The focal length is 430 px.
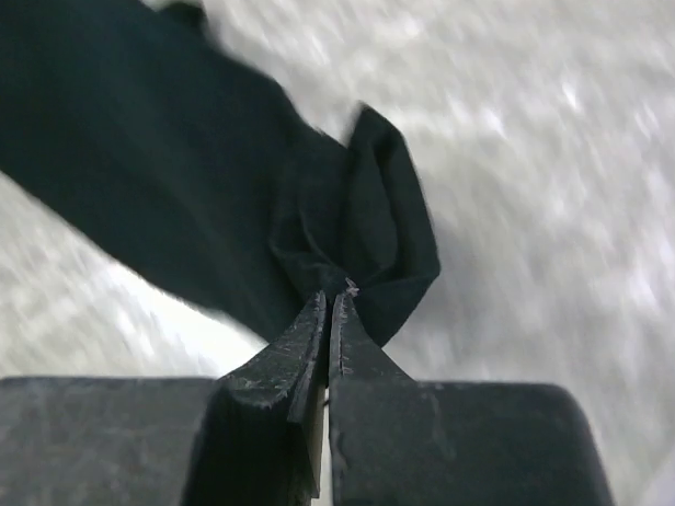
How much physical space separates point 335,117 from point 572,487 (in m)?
0.39

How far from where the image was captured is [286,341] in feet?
0.33

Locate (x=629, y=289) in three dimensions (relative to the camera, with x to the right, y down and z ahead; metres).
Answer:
(0.227, 0.029, 0.327)

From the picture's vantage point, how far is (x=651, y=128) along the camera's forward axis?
0.34 metres

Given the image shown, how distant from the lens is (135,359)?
388 millimetres

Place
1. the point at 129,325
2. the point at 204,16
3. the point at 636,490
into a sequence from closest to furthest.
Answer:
the point at 636,490 → the point at 129,325 → the point at 204,16

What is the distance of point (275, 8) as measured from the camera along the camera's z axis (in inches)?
16.57

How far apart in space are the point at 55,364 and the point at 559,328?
442 mm

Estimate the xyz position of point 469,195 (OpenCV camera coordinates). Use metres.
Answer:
(0.111, -0.048, 0.359)

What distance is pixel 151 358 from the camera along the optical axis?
38.6 cm

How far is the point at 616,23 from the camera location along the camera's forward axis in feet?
1.18

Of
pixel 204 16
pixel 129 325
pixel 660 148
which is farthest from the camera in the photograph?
pixel 204 16

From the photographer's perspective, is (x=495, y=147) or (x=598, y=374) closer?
(x=598, y=374)

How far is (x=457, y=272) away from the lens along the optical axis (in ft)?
1.15

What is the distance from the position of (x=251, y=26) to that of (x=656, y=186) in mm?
390

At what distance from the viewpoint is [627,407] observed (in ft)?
1.03

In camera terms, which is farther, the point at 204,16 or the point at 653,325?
the point at 204,16

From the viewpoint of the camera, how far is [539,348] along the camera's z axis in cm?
33.1

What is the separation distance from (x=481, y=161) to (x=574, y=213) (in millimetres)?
85

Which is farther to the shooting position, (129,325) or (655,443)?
(129,325)

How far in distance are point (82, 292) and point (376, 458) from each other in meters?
0.45

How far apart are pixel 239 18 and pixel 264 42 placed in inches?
1.59

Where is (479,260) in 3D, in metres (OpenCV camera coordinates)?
(0.116, 0.006, 0.350)
